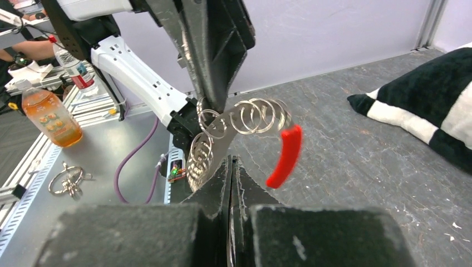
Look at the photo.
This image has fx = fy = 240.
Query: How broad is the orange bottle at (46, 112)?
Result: 8.5 centimeters
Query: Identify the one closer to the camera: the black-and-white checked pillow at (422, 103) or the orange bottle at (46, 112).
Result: The black-and-white checked pillow
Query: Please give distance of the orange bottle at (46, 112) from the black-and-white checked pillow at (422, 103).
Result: 87.3 centimeters
